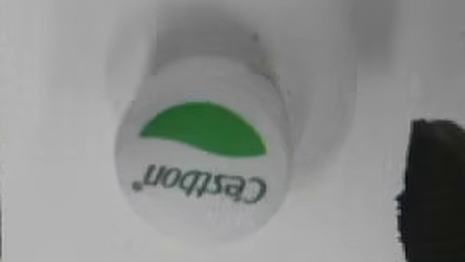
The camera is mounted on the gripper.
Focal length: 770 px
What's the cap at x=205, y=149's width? 29 mm
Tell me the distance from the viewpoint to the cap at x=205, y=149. 127 mm
